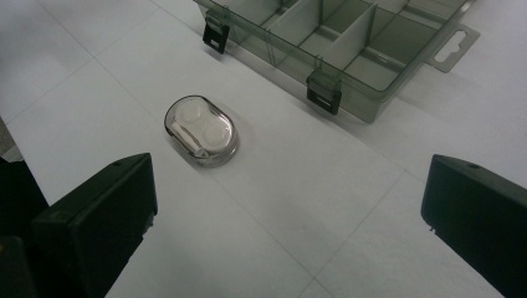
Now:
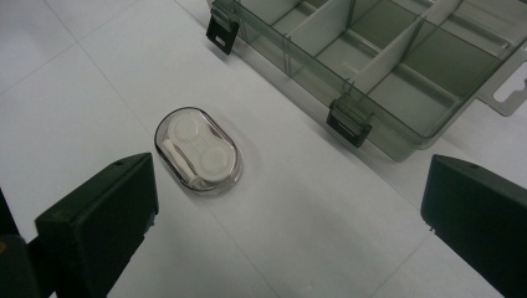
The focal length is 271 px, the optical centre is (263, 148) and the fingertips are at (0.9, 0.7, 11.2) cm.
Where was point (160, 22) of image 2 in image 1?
[164, 35]
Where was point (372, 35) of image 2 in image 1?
[339, 27]
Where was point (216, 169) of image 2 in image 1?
[217, 141]
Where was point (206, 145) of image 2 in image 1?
[207, 123]
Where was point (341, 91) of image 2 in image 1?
[314, 66]
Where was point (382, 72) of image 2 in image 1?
[350, 54]
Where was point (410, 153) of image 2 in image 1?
[376, 111]
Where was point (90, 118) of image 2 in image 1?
[108, 116]
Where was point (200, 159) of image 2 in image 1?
[203, 135]
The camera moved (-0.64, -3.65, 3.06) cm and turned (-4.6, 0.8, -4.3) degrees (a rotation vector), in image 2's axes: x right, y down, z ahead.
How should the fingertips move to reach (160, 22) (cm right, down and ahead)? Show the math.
In image 1: (164, 35)
Lens distortion: small
With the camera's turn undone = (164, 35) rotated by (4.6, -0.8, 4.3) degrees = (166, 0)
Shift in y = 0 - 22 = -22 px
Pixels from centre = 0 - 148 = -148 px
Depth = (focal length * move down - pixels from centre * move ahead) / shift = (271 * (-3.65) - (-148) * 3.06) / (-22) = (-989.15 - (-452.88)) / (-22) = -536.27 / (-22) = 24.4 cm
Right of the camera = (x - centre x) * depth / focal length = (160 - 263) * 24.4 / 271 = -9.3 cm
Down from the camera = (y - centre y) * depth / focal length = (22 - 148) * 24.4 / 271 = -11.3 cm
Offset = (right, down, depth) - fingertips = (-9.3, -11.3, 24.4) - (0.9, 0.7, 11.2) = (-10.2, -12.0, 13.2) cm
Would closing now pinch that exact spot? no
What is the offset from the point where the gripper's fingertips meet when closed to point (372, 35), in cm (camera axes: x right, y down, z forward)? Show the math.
In image 1: (339, 27)
Lens distortion: small
With the camera's turn undone = (339, 27) rotated by (4.6, -0.8, 4.3) degrees = (348, 7)
Shift in y = 7 - 35 = -28 px
Pixels from centre = 7 - 148 = -141 px
Depth = (focal length * move down - pixels from centre * move ahead) / shift = (271 * (-3.65) - (-141) * 3.06) / (-28) = (-989.15 - (-431.46)) / (-28) = -557.69 / (-28) = 19.9 cm
Right of the camera = (x - centre x) * depth / focal length = (372 - 263) * 19.9 / 271 = 8.0 cm
Down from the camera = (y - centre y) * depth / focal length = (35 - 148) * 19.9 / 271 = -8.3 cm
Offset = (right, down, depth) - fingertips = (8.0, -8.3, 19.9) - (0.9, 0.7, 11.2) = (7.1, -9.0, 8.7) cm
Would closing now pinch that exact spot? no
